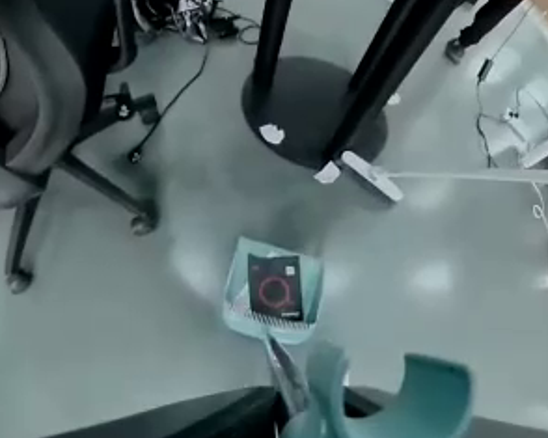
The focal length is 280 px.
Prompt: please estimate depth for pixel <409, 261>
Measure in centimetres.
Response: About 88.5 cm.

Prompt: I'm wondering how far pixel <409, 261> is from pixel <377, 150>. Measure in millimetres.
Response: They're about 455 mm apart.

